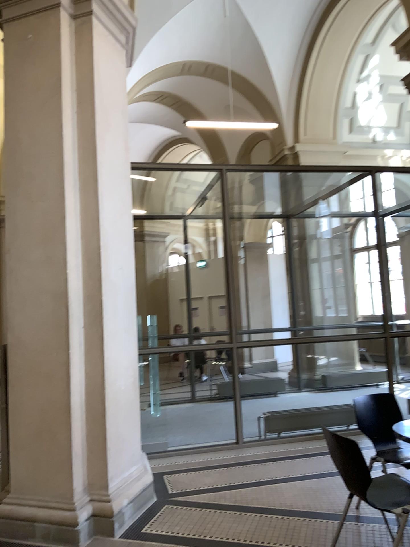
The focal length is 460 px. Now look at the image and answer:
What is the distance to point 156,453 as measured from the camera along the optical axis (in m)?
4.77

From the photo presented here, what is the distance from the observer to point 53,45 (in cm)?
357

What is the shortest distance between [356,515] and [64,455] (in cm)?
215

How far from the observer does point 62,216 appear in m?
3.39

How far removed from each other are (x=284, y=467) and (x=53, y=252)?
9.35 ft

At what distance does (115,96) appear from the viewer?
12.8 feet

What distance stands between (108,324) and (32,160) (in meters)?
1.40

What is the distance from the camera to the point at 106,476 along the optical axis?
3.34 meters

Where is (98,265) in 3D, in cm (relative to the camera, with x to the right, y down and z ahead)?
(-85, -6, 361)

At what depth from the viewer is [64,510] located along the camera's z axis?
3.15 m

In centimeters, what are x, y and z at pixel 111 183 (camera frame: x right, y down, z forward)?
(-79, -73, 378)

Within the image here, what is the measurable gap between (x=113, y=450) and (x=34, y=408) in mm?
664

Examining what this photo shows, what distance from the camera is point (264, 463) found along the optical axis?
4383mm

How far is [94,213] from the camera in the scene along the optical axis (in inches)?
141

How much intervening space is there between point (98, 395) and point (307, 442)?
8.43 ft

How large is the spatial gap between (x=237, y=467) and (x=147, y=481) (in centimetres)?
96

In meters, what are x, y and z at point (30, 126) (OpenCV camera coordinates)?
(-1.36, -1.13, 3.53)

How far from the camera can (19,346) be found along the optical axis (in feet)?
11.3
